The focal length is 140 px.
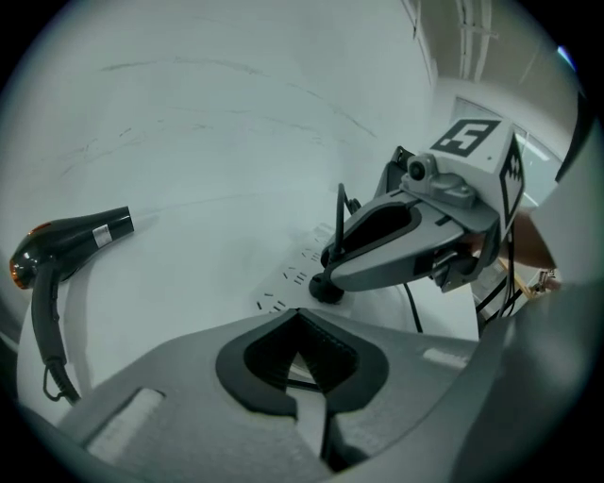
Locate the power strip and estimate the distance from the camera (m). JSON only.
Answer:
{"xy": [294, 274], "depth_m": 0.155}

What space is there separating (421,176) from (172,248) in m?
0.310

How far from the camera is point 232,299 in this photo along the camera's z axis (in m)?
0.138

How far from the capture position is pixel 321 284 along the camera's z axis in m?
0.121

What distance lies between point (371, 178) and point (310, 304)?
0.977m

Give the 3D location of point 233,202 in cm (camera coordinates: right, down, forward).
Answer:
(-16.0, -9.1, 31.6)

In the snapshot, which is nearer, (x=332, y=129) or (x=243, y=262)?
(x=243, y=262)

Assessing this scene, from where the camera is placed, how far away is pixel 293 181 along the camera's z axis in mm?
455

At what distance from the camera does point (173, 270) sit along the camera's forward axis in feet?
0.472

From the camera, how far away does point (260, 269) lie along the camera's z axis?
0.180 metres

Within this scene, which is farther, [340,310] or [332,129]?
[332,129]

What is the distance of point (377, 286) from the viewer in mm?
94

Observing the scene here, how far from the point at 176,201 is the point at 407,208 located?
1.333 feet

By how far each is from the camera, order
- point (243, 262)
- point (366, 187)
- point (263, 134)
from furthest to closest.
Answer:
point (366, 187)
point (263, 134)
point (243, 262)

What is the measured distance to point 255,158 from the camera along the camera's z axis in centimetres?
32.8

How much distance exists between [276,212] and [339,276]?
248mm

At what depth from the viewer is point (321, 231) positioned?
0.886ft

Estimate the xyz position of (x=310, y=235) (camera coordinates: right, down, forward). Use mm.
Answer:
(17, -9, 256)
